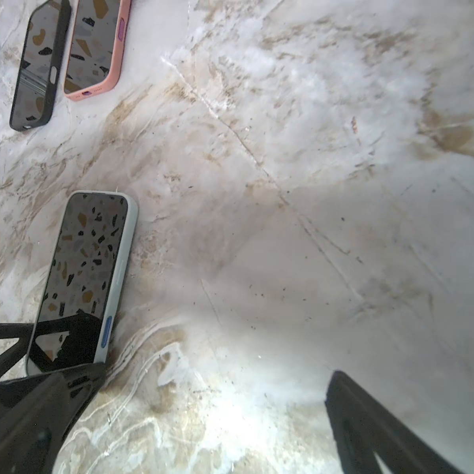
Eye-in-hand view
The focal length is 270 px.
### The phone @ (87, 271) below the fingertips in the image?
No.

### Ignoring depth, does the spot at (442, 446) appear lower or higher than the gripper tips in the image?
The spot at (442, 446) is lower in the image.

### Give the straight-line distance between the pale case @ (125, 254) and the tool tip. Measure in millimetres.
Around 130 millimetres, I'd say.

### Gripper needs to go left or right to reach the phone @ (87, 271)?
I'd say left.

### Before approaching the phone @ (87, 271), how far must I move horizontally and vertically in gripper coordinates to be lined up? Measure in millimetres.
You'd move 86 millimetres to the left and 32 millimetres down.

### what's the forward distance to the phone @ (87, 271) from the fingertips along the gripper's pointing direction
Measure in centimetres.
The phone @ (87, 271) is 11.6 centimetres ahead.

